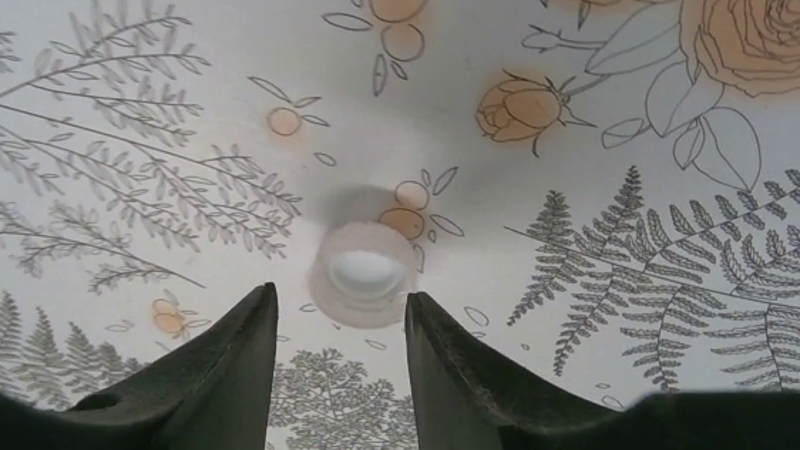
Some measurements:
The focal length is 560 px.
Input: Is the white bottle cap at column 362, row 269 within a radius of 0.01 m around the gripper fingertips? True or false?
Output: False.
